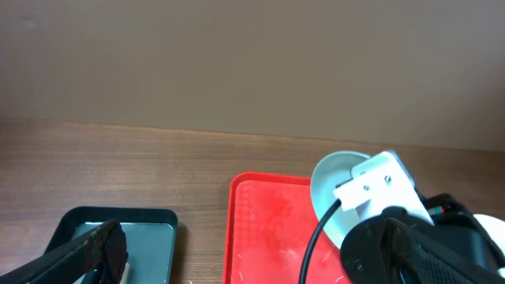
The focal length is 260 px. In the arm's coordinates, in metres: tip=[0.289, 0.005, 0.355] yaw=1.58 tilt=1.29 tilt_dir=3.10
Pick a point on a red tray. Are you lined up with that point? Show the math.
Red tray: at (272, 220)
Where the gripper would land if it went straight down: below the image
Offset right in the image ~ 0.098 m
Offset up in the image ~ 0.227 m
Image right, in the arm's axes = (cos(yaw), sin(yaw)) = (cos(1.58), sin(1.58)) = (-0.009, 1.000)
Image up, in the arm's axes = (-sin(yaw), cos(yaw)) = (-1.000, -0.009)
Move = offset right * image right + offset up * image up = 0.098 * (-0.009, 1.000) + 0.227 * (-1.000, -0.009) = (-0.228, 0.096) m
Goal = tip + move = (0.289, 0.005) + (-0.228, 0.096) = (0.061, 0.101) m
Distance to move = sqrt((-0.228)**2 + 0.096**2) = 0.247 m
Lined up (within 0.02 m)? 0.247 >= 0.02, so no
